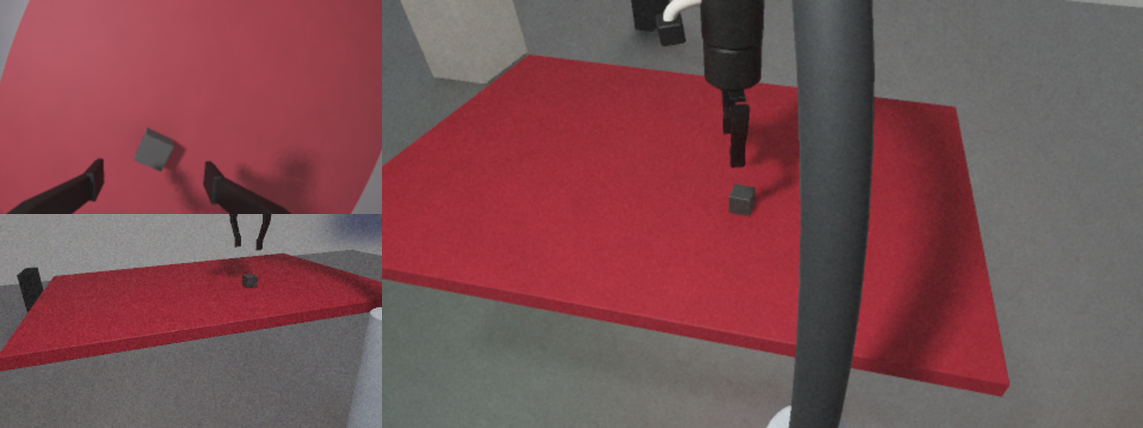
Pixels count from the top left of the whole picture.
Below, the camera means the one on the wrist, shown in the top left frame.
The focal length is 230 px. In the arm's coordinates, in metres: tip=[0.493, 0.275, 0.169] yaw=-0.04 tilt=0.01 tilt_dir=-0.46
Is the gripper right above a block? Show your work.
Block: at (154, 149)
Where the gripper would land: (154, 143)
Offset right in the picture ≈ 0.000 m
Offset up in the picture ≈ -0.007 m
Picture right, in the arm's axes = (cos(yaw), sin(yaw)) = (cos(-0.04), sin(-0.04)) = (0.999, -0.040)
Picture up, in the arm's axes = (-sin(yaw), cos(yaw)) = (0.040, 0.999)
Move = offset right × picture right + offset up × picture up = 0.000 × (0.999, -0.040) + (-0.007) × (0.040, 0.999) = (0.000, -0.007) m
Target = tip + move = (0.493, 0.275) + (0.000, -0.007) = (0.493, 0.268) m
Length of the move = √(0.000² + (-0.007)²) = 0.007 m
Lined up (within 0.02 m)? 0.007 < 0.02, so yes
